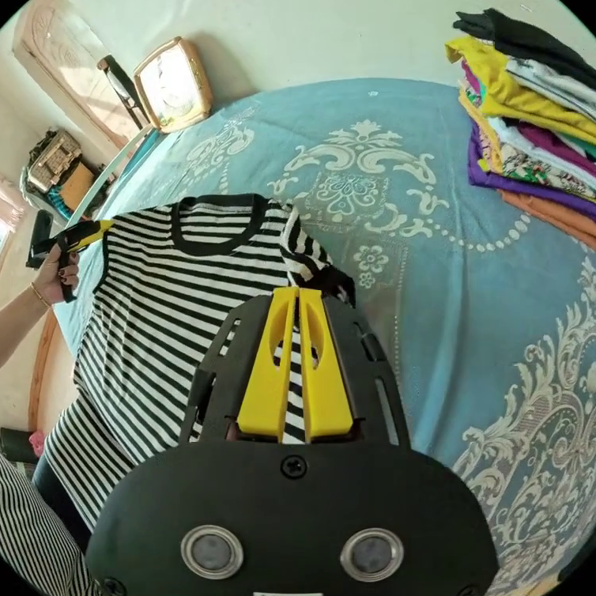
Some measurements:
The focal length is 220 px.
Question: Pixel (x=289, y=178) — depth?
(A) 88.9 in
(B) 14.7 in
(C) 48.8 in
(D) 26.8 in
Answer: B

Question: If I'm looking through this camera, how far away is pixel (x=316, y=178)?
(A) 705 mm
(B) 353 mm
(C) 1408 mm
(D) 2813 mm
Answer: B

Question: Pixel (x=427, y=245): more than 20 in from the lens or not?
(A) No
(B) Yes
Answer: A

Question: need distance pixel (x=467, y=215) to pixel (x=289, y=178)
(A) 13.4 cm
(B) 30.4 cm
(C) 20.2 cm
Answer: B

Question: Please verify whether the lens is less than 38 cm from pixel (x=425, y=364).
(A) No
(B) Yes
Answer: B

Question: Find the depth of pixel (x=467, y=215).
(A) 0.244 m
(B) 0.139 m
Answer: A

